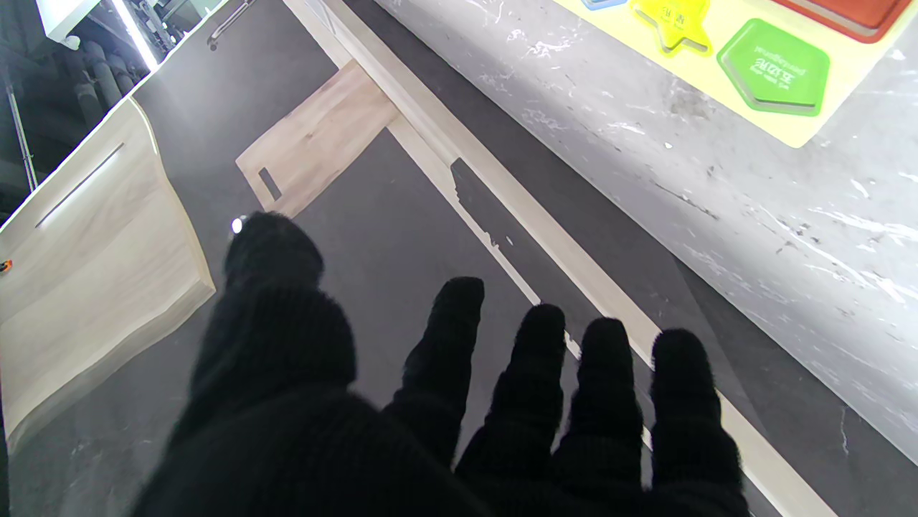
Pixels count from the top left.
### Looking at the picture, what's the actual width of the green pentagon?
[1] 2.9 centimeters [2] 7.3 centimeters [3] 4.6 centimeters
[3]

